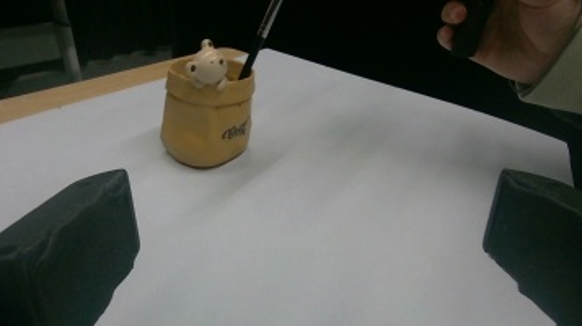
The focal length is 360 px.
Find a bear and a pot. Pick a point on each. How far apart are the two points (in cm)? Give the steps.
Bear: pixel (206, 64), depth ≈ 26.2 cm
Pot: pixel (207, 118), depth ≈ 29.4 cm
Difference in the image plane ≈ 3.4 cm
Depth difference = 29.4 − 26.2 = 3.2 cm
Distance = √(difference in the image plane² + depth difference²) = √(3.4² + 3.2²) = 4.7 cm
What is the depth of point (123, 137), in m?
0.351
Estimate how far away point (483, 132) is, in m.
0.482
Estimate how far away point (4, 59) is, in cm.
146.8
